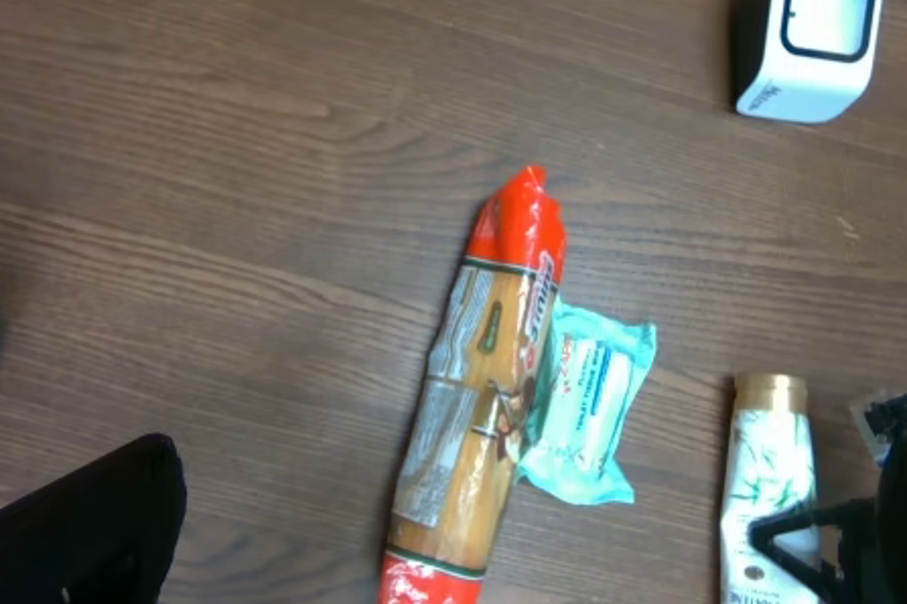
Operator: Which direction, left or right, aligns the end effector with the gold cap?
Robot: right
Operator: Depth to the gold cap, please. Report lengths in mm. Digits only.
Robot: 449
